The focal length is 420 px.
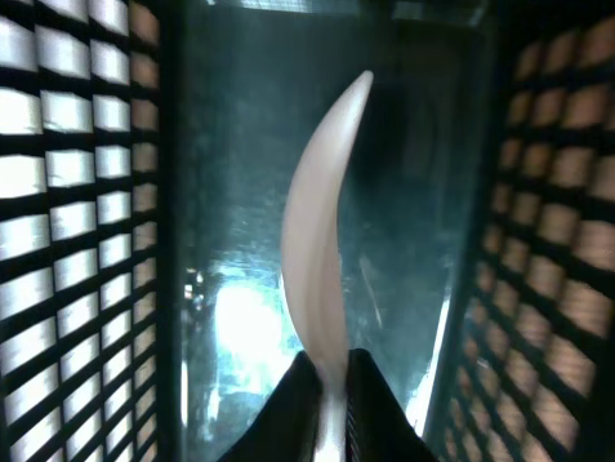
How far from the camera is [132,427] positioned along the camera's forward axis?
13.8cm

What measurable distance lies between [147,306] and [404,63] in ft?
0.370

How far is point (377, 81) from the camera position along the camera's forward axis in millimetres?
131

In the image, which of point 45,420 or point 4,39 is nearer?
point 4,39

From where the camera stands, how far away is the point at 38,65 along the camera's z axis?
89 mm

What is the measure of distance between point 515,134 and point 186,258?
0.385ft

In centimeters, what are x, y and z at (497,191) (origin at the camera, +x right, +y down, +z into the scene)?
(6.2, -1.3, 13.3)

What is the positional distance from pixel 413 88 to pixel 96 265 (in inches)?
4.15

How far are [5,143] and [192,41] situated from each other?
7.0cm

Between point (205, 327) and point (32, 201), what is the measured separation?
0.081 meters

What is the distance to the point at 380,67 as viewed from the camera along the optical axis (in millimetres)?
130

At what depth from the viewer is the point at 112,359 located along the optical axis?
125 mm

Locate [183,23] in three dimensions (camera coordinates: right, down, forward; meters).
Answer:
(-0.039, -0.065, 0.132)

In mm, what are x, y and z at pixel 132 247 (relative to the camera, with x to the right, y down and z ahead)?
(-52, 5, 128)

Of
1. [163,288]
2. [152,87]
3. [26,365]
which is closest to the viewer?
[26,365]

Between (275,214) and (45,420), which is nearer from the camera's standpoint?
(45,420)

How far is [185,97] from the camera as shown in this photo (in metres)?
0.138

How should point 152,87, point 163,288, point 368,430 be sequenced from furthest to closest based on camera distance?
point 163,288 → point 152,87 → point 368,430

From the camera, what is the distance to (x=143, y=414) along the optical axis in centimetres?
14.4

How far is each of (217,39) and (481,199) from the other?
0.100 meters

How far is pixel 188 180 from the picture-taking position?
144mm

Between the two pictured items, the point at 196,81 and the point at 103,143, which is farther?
the point at 196,81

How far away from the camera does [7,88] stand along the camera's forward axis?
83 mm
